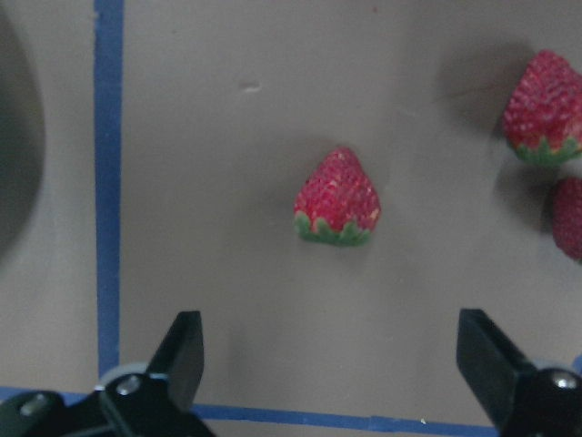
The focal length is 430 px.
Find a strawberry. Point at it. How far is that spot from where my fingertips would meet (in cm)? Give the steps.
Where the fingertips would meet: pixel (328, 320), depth ≈ 15.9 cm
Strawberry: pixel (336, 209), depth ≈ 14.9 cm
Ahead = object depth − fingertip depth = 14.9 − 15.9 = -1.0 cm
Right of the fingertips ≈ 0.2 cm
Down from the fingertips ≈ -4.1 cm
Straight-line distance = √(ahead² + right² + down²) = √((-1.0)² + 0.2² + (-4.1)²) = 4.2 cm
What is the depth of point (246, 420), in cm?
22.7
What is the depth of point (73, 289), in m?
0.188
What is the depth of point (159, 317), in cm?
19.6
